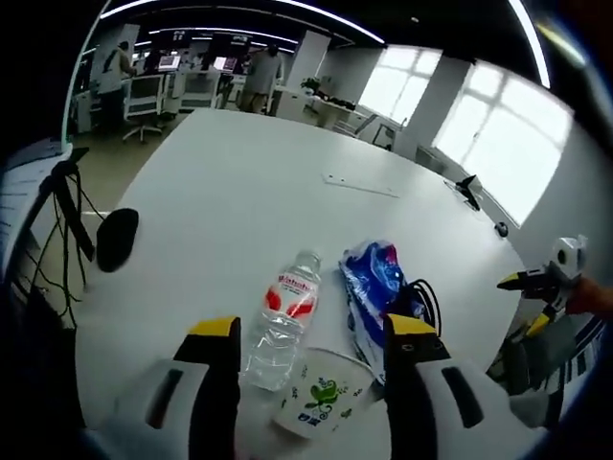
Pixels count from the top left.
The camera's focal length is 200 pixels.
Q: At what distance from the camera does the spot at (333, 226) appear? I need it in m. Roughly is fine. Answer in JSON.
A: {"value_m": 0.38}
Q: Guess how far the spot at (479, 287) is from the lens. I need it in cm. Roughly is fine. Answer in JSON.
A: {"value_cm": 42}
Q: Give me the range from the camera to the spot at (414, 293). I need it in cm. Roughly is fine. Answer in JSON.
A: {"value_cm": 25}
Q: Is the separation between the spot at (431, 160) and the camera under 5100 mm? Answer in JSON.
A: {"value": true}
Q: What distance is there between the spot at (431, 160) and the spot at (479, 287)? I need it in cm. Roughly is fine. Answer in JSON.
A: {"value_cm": 217}
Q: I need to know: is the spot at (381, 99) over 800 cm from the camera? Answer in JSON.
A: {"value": false}
